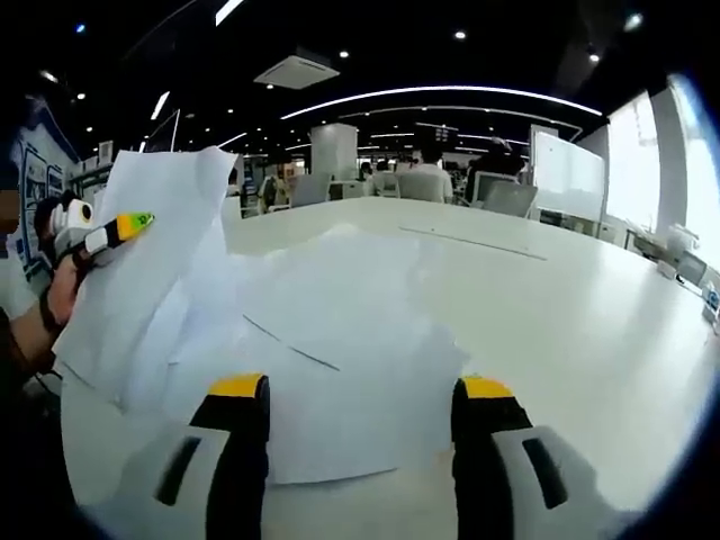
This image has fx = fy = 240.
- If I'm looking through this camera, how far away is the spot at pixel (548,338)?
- 0.147 m.
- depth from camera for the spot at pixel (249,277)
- 0.259 m.
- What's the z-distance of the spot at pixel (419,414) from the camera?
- 0.103 m.
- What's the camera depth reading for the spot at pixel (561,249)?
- 0.396 m.
